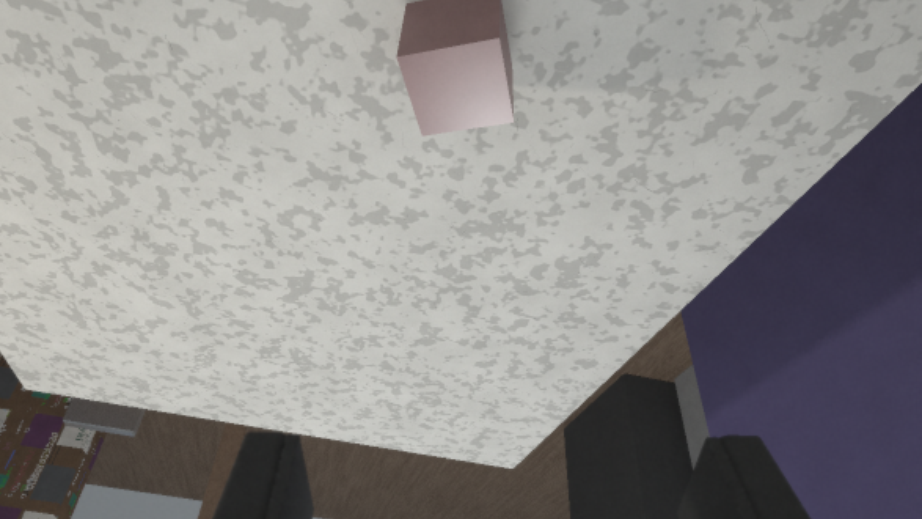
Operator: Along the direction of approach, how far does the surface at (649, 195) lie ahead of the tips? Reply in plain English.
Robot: Still 25.6 cm.
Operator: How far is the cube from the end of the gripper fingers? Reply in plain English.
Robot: 18.9 cm away.
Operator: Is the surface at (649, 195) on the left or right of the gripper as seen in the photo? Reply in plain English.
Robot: I'm going with right.
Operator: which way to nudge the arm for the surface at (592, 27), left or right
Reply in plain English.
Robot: Right, that's it.
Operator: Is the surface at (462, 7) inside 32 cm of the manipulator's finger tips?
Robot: Yes.
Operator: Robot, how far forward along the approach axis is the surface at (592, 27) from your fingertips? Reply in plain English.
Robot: That'd be 22.9 cm.
